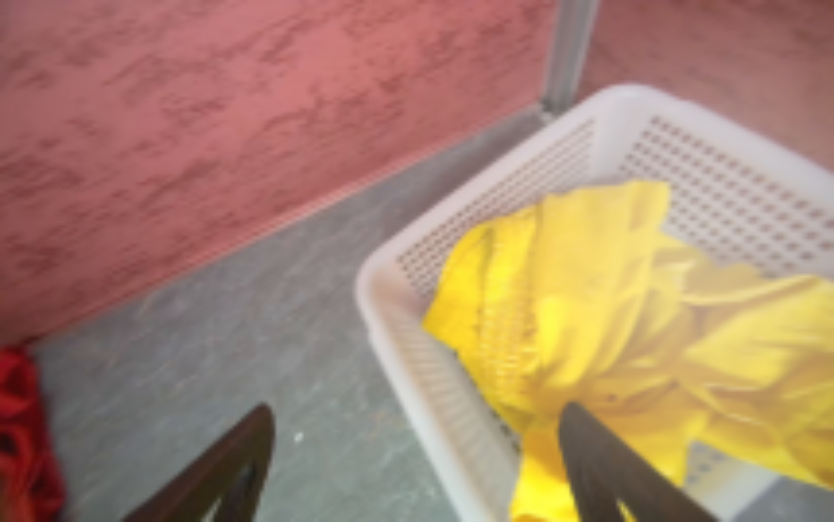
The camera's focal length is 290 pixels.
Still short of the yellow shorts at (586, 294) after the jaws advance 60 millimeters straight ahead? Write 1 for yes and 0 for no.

1

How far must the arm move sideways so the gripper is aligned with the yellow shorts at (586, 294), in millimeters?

Just about 144 millimeters to the right.

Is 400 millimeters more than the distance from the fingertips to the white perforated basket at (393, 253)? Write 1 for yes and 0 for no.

1

